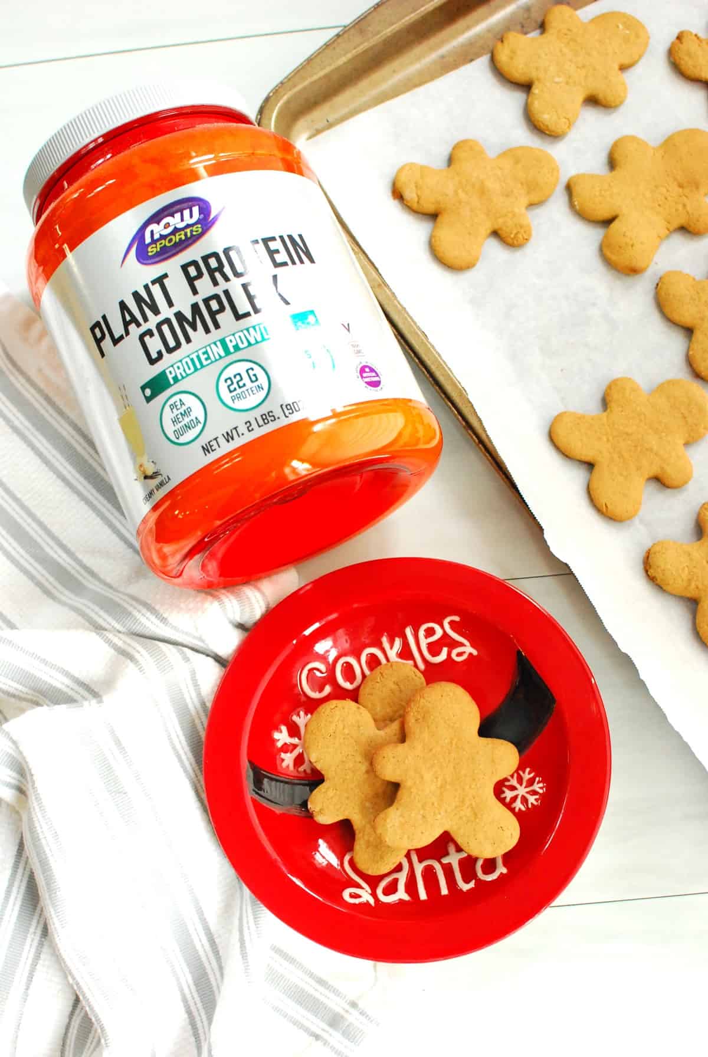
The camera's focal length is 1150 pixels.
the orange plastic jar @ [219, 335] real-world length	0.226 m.
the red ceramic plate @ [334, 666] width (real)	0.221 m.
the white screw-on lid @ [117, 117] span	0.102 m.
